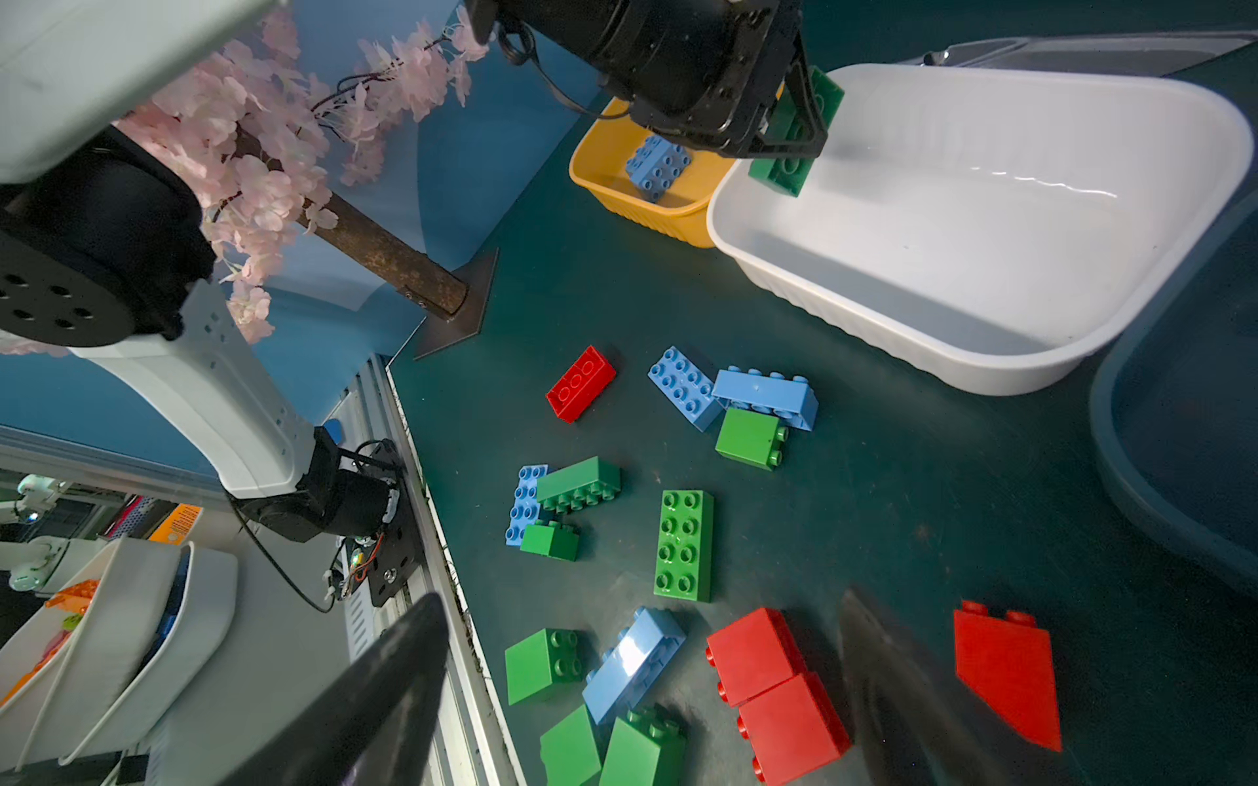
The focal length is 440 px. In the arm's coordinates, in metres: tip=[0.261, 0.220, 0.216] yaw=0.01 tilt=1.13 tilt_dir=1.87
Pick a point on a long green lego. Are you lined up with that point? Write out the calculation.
Long green lego: at (583, 484)
Where the gripper would land if lowered straight down: (821, 648)
Gap right in the image: about -0.147 m
Gap up in the image: about 0.106 m
Image right, in the arm's axes = (cos(yaw), sin(yaw)) = (cos(0.01), sin(0.01)) = (1.000, 0.010)
Image up, in the arm's axes = (-sin(yaw), cos(yaw)) = (-0.010, 1.000)
Move = gap right * image right + gap up * image up = -0.147 * (1.000, 0.010) + 0.106 * (-0.010, 1.000) = (-0.148, 0.105) m
Target = tip + move = (0.261, 0.220) + (-0.148, 0.105) = (0.113, 0.325) m
Distance to move = sqrt((-0.148)^2 + 0.105^2) = 0.181 m
Lined up (within 0.02 m)? 0.181 >= 0.02, so no
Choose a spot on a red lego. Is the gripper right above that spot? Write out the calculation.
Red lego: at (591, 372)
Where the gripper would land if lowered straight down: (821, 648)
Gap right in the image: about -0.151 m
Gap up in the image: about 0.209 m
Image right, in the arm's axes = (cos(yaw), sin(yaw)) = (cos(0.01), sin(0.01)) = (1.000, 0.010)
Image up, in the arm's axes = (-sin(yaw), cos(yaw)) = (-0.010, 1.000)
Move = gap right * image right + gap up * image up = -0.151 * (1.000, 0.010) + 0.209 * (-0.010, 1.000) = (-0.153, 0.207) m
Target = tip + move = (0.261, 0.220) + (-0.153, 0.207) = (0.108, 0.427) m
Distance to move = sqrt((-0.153)^2 + 0.207^2) = 0.257 m
Lined up (within 0.02 m)? 0.257 >= 0.02, so no
